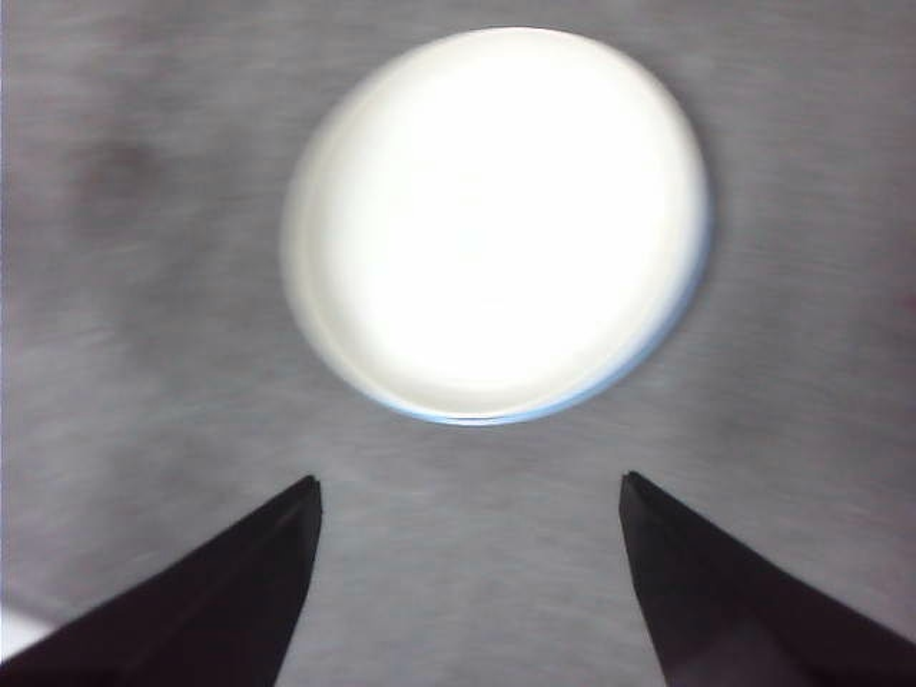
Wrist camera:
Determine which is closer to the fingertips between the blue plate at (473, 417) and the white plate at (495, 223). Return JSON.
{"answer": "blue plate"}

